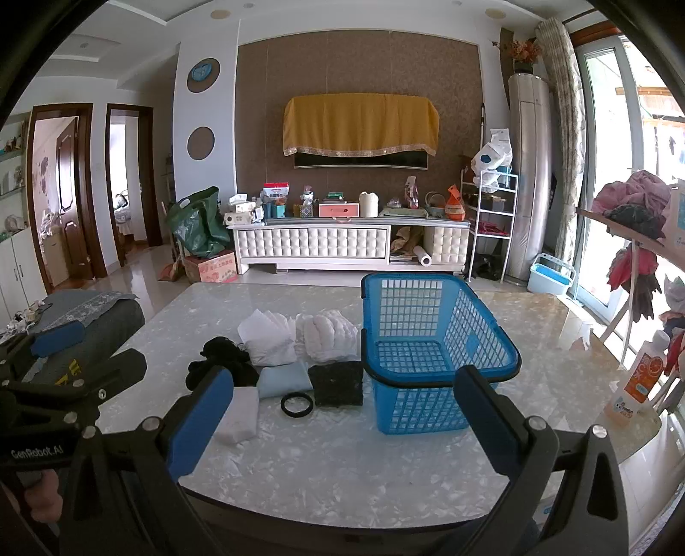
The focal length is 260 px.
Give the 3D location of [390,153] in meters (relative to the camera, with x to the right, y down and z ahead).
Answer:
(0.321, -0.979, 1.662)

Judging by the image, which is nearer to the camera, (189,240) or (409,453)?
(409,453)

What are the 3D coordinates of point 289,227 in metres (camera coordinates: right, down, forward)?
(-0.370, -0.424, 1.694)

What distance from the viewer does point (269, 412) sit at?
33.0cm

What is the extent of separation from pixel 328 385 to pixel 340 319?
0.185 m

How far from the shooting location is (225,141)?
1.725 m

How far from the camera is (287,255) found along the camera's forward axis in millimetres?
1780

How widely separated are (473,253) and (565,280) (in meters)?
0.743

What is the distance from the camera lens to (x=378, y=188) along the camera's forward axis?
1.819 m

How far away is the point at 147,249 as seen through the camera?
2.686 m

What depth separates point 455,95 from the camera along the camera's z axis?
4.759ft

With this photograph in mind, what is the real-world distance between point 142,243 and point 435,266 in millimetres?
3829

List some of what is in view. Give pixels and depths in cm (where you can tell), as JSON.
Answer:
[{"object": "white tufted TV cabinet", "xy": [312, 246], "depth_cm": 174.5}, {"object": "yellow drape", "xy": [362, 122], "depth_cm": 157.3}, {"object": "blue plastic mesh basket", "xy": [433, 350]}]

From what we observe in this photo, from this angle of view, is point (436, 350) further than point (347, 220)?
No

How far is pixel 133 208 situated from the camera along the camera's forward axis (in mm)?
2752

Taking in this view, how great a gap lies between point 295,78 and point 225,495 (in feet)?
7.454

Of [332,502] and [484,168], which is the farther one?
[484,168]

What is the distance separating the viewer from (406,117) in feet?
5.039
